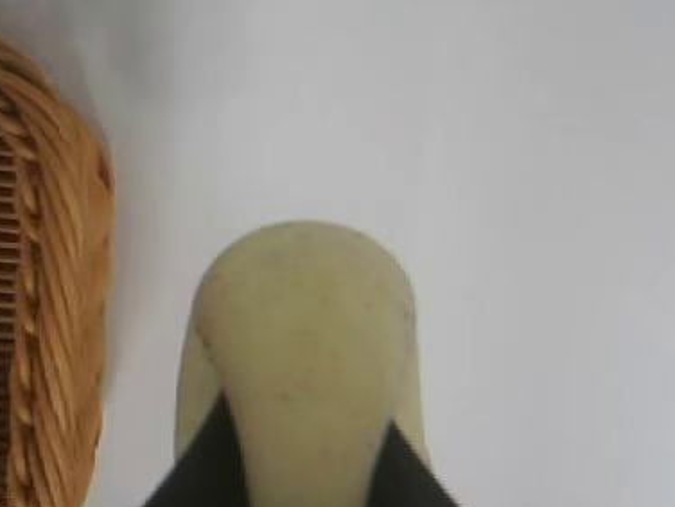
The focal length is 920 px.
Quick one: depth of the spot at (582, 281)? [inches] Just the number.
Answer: 11.5
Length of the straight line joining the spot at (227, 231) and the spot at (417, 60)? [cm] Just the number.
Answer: 8.5
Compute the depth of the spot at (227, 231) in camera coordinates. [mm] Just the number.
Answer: 305
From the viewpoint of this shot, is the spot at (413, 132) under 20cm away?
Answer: no
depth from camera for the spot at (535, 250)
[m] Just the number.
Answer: 0.292
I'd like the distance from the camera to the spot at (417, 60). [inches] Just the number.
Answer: 11.1
